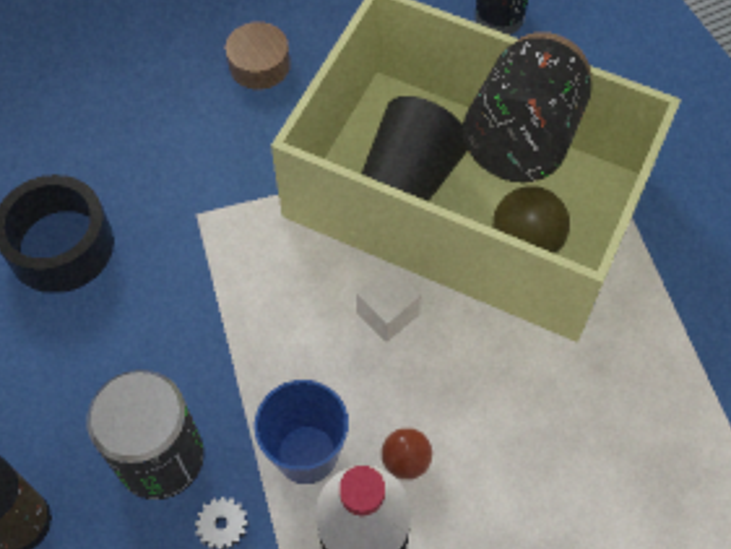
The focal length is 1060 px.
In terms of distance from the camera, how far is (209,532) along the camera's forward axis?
866mm

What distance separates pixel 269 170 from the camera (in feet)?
3.403

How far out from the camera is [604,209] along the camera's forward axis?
100.8cm

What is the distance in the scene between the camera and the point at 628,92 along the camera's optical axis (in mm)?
936

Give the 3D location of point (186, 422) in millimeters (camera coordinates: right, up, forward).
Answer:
(-136, -113, 817)

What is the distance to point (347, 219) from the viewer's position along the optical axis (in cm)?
95.4

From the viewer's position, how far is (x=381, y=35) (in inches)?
40.57

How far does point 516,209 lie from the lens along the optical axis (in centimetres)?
93.3

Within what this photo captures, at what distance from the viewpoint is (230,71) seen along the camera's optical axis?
1087 mm

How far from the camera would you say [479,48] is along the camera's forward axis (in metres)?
0.978
